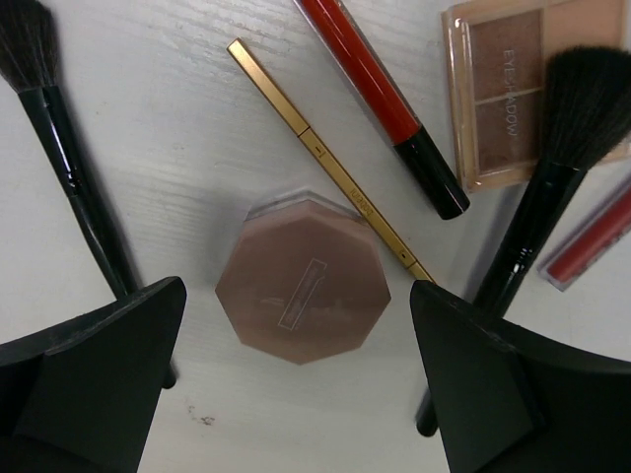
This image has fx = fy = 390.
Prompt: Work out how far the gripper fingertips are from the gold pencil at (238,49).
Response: 89 mm

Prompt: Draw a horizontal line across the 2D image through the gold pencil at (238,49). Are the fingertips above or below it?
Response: below

